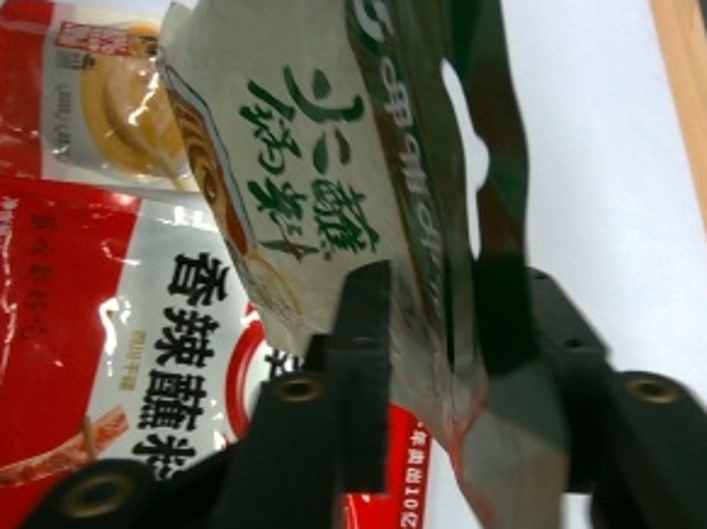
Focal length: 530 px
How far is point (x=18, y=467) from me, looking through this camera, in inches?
8.6 in
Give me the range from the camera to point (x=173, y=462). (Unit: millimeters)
240 mm
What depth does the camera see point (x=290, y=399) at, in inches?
2.7 in
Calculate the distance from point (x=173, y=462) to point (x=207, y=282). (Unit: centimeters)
8.2 cm
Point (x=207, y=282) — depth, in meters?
0.260 m
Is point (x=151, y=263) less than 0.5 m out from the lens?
yep
